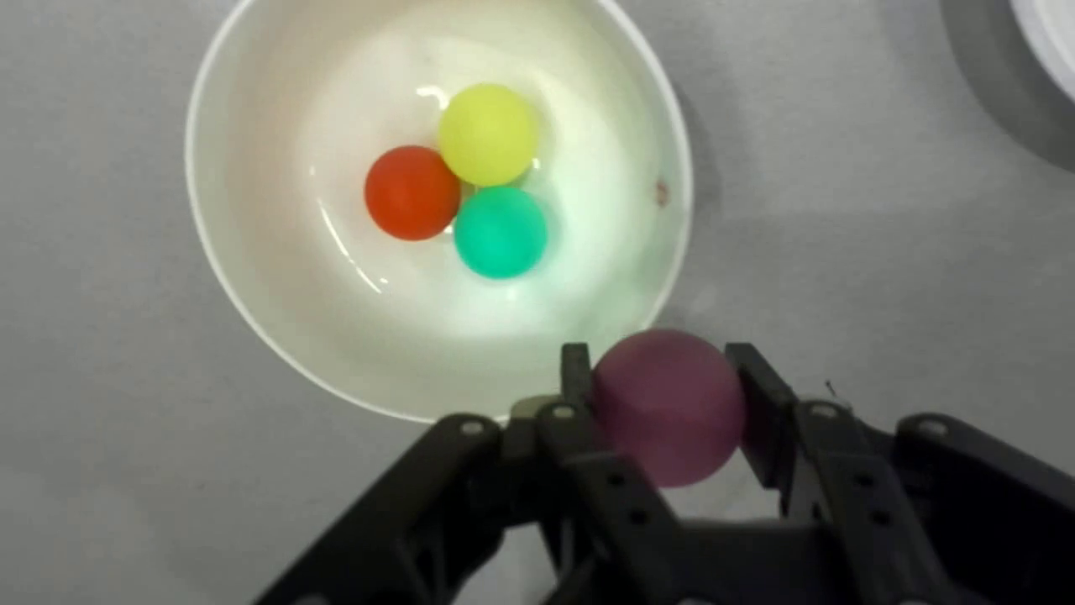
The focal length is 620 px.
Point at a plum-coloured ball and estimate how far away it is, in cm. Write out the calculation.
Position in the image: (670, 415)
Edges: (615, 347), (728, 460)
Apparent span = sqrt((728 - 615)**2 + (460 - 347)**2) = 160 px
Real span ~ 3.8 cm
Distance = focal length * real span / apparent span = 620 * 3.8 / 160 = 14.7 cm
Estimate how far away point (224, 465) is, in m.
0.37
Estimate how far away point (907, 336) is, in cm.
28.8
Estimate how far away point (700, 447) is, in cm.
14.2
